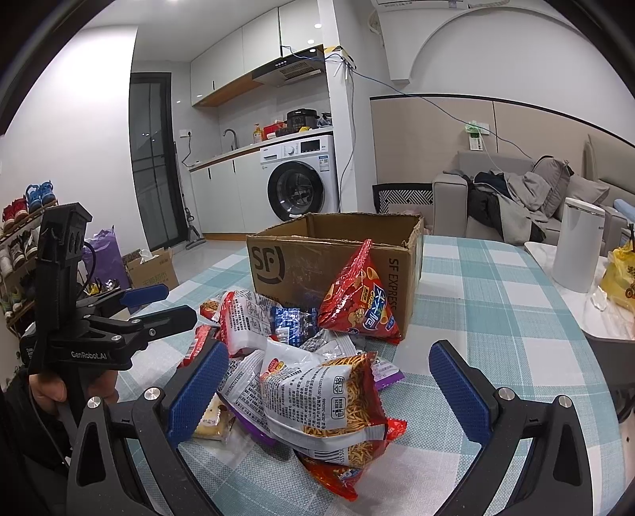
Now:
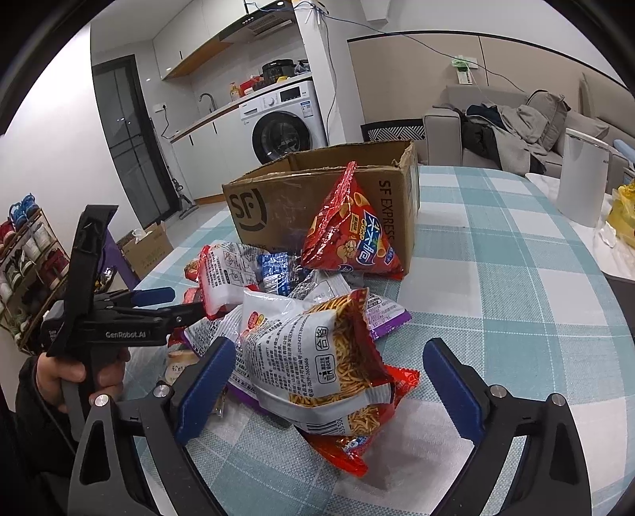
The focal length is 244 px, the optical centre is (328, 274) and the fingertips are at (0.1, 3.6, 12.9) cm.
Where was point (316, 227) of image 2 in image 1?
[333, 293]
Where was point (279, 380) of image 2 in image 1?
[297, 415]
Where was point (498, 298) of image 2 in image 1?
[483, 364]
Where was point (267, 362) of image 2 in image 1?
[288, 400]
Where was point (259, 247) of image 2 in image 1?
[273, 299]
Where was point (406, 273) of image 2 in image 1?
[402, 338]
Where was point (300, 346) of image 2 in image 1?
[320, 389]
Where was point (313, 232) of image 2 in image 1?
[330, 297]
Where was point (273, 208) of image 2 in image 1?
[291, 267]
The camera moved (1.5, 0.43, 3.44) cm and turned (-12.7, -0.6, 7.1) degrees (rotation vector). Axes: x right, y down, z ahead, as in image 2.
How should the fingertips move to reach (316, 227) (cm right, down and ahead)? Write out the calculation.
Match in image 1: (333, 293)
Lens distortion: small
With the camera's turn undone = (333, 293) rotated by (12.7, 0.6, -7.1) degrees = (335, 238)
Shift in x = 335 - 316 = 19 px
Pixels from centre = 335 - 328 = 7 px
Depth = (focal length × move right - pixels from centre × move ahead) / shift = (244 × 1.5 - 7 × 3.44) / 19 = (366 - 24.08) / 19 = 341.92 / 19 = 18.0 cm
Right of the camera = (x - centre x) × depth / focal length = (316 - 328) × 18.0 / 244 = -0.9 cm
Down from the camera = (y - centre y) × depth / focal length = (227 - 274) × 18.0 / 244 = -3.5 cm
Offset = (right, down, depth) - fingertips = (-0.9, -3.5, 18.0) - (0.1, 3.6, 12.9) = (-1.0, -7.1, 5.1) cm
Between the fingers? no
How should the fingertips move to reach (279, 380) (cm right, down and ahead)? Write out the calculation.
Match in image 1: (297, 415)
Lens distortion: large, but it has little effect on this depth
With the camera's turn undone = (297, 415) rotated by (12.7, 0.6, -7.1) degrees = (315, 352)
Shift in x = 315 - 279 = 36 px
Pixels from centre = 315 - 328 = -13 px
Depth = (focal length × move right - pixels from centre × move ahead) / shift = (244 × 1.5 - (-13) × 3.44) / 36 = (366 - (-44.72)) / 36 = 410.72 / 36 = 11.4 cm
Right of the camera ≈ -2.5 cm
Down from the camera ≈ 5.4 cm
Offset = (right, down, depth) - fingertips = (-2.5, 5.4, 11.4) - (0.1, 3.6, 12.9) = (-2.6, 1.8, -1.5) cm
Between the fingers? maybe
